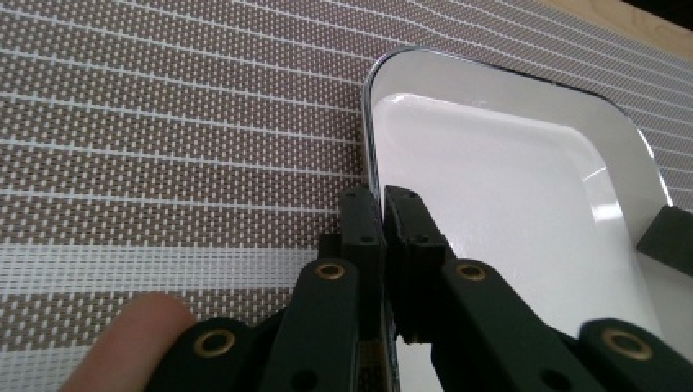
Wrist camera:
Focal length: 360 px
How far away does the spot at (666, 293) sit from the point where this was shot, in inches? It's 5.8 in away.
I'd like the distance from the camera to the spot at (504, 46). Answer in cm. It's 18.0 cm away.
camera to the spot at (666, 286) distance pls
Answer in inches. Its depth is about 5.8 in.
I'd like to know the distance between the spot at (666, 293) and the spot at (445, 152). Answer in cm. My estimate is 11.3 cm.
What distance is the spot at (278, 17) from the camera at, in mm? It's roughly 130 mm from the lens.
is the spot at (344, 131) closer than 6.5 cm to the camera no
